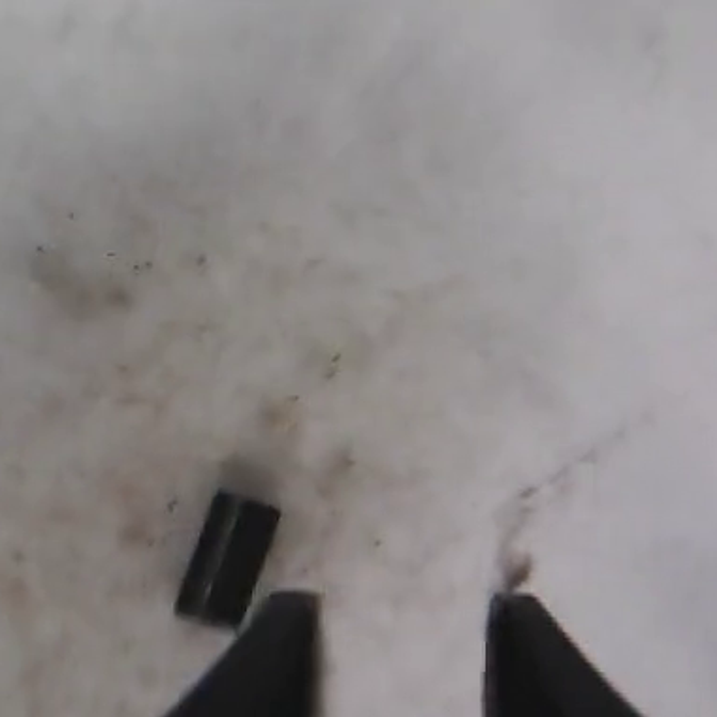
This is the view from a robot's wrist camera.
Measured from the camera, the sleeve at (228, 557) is 24.5 cm away.
